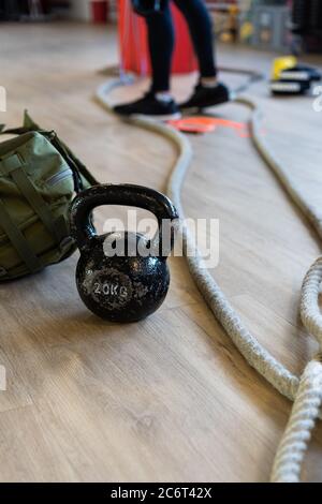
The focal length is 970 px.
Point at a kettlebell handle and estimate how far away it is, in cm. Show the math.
Position in the image: (121, 199)
Edges: (70, 212), (172, 204)
Apparent span = sqrt((172 - 70)**2 + (212 - 204)**2) = 102 px
True span ~ 20.2 cm
Depth = focal length * true span / apparent span = 970 * 20.2 / 102 = 192.1 cm
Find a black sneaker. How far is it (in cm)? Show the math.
Position in the image: (150, 108)
Edges: (115, 106), (179, 110)
Apparent span = sqrt((179 - 115)**2 + (110 - 106)**2) = 64 px
True span ~ 23.8 cm
Depth = focal length * true span / apparent span = 970 * 23.8 / 64 = 360.7 cm
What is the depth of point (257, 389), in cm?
178.9
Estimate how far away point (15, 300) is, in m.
2.08
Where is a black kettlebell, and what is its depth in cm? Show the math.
Position in the image: (126, 256)
Edges: (117, 184), (126, 322)
Apparent span = sqrt((126 - 117)**2 + (322 - 184)**2) = 138 px
True span ~ 27.7 cm
Depth = focal length * true span / apparent span = 970 * 27.7 / 138 = 194.7 cm
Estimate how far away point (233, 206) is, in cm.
256.8
